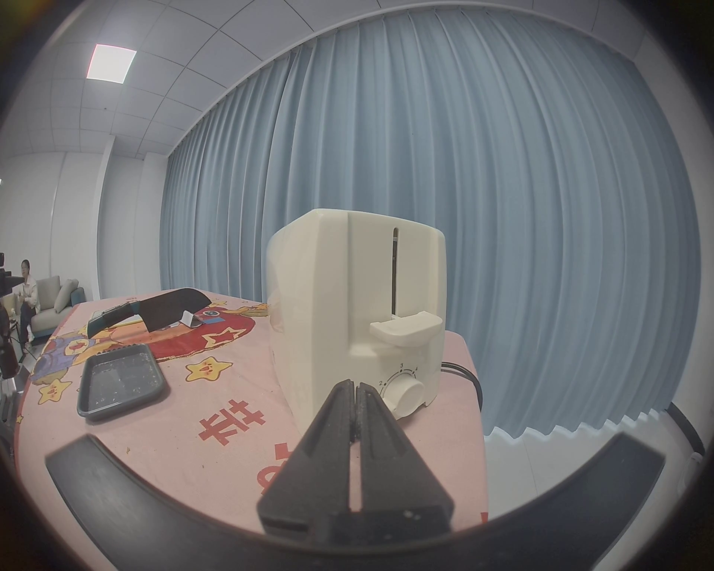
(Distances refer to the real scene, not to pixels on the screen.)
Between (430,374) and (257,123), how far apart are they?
6.188 ft

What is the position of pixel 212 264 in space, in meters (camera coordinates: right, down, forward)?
(-1.321, -0.193, 1.520)

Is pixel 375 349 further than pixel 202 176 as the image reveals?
No

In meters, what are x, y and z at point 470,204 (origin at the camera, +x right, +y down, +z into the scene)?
(0.494, -0.352, 0.730)

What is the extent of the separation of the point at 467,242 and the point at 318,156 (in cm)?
90.1

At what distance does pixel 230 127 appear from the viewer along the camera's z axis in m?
1.314

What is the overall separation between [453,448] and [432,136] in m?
1.022

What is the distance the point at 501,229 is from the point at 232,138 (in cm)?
214.8

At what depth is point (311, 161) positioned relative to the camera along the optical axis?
104.0 centimetres

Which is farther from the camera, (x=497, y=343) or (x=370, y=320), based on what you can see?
(x=497, y=343)

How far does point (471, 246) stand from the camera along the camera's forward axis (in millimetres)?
750

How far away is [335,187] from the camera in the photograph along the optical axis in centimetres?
95.6

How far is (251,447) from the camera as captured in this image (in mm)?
103

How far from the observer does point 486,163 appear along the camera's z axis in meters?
0.653

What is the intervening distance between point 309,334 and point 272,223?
1.226 metres

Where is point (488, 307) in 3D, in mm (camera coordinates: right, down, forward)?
(571, 98, 739)

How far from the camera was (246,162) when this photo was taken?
1213mm

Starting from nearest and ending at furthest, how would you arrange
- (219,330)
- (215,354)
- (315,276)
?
(315,276), (215,354), (219,330)

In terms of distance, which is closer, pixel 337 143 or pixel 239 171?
pixel 337 143

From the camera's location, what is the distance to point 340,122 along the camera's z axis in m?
0.897

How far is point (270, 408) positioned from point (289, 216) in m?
1.105

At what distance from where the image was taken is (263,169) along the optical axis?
1.126 meters

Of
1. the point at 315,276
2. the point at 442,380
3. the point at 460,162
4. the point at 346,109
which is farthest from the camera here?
the point at 346,109
